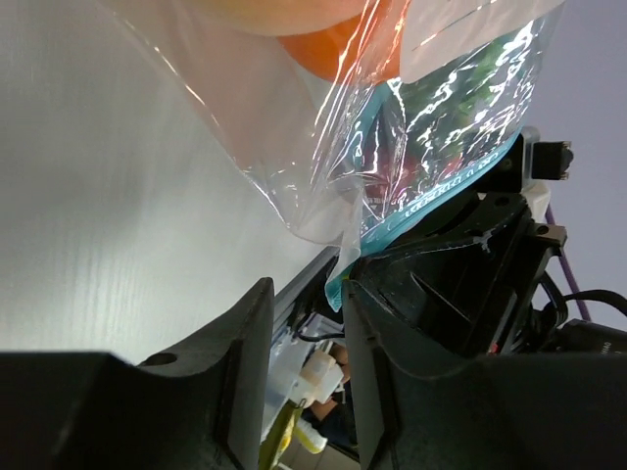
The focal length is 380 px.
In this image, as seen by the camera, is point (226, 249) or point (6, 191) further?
point (226, 249)

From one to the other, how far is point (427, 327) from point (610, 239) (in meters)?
0.763

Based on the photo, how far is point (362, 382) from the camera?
3.06 inches

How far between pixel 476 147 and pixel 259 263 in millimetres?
202

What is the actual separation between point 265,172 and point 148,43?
129mm

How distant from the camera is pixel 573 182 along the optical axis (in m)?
0.742

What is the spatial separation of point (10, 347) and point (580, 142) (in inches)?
34.72

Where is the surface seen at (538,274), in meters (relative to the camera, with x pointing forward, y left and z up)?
(0.207, -0.122, -0.020)

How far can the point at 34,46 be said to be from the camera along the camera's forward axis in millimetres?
87

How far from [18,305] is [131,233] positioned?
4.5 centimetres

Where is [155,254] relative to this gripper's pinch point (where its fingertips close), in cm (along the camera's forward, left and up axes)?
(2.1, 6.9, 1.2)

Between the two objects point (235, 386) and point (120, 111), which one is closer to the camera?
point (235, 386)

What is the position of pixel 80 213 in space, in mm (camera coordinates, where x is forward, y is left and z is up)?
(121, 75, 8)

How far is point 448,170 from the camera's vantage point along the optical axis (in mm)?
160

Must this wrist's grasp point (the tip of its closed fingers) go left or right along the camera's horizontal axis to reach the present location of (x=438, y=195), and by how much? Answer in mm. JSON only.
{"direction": "right", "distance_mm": 55}

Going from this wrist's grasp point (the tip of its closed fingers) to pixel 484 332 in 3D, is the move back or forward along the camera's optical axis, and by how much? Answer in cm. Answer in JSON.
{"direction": "forward", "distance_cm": 4.1}

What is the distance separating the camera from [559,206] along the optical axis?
0.760 metres

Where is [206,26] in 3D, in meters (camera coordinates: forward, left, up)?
(0.136, 0.039, 0.076)

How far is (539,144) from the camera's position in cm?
23.6

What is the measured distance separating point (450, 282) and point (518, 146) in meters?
0.101

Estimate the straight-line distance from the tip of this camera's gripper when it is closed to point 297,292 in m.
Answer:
0.380

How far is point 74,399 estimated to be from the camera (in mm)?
30

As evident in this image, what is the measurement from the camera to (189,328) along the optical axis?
240 mm

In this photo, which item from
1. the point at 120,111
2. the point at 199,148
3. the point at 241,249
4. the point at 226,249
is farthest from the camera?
the point at 241,249

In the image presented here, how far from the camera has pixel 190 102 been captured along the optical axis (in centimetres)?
14.0

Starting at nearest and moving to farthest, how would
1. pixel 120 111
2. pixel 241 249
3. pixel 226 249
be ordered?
pixel 120 111
pixel 226 249
pixel 241 249

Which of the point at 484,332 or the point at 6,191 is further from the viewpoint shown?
the point at 484,332
